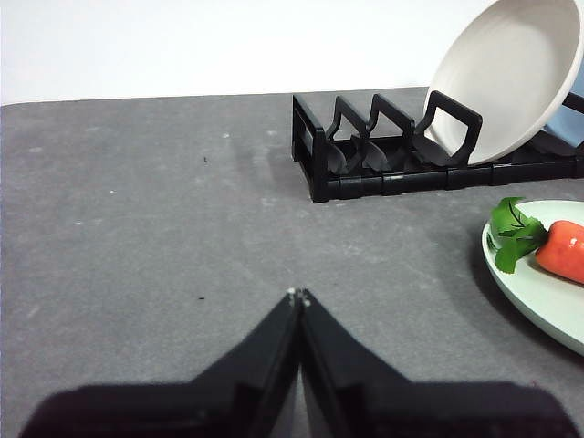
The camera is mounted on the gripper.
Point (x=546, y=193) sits 45.2 centimeters from the camera.
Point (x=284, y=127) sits 61.1 centimeters from the camera.
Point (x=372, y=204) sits 42.6 centimeters from the camera.
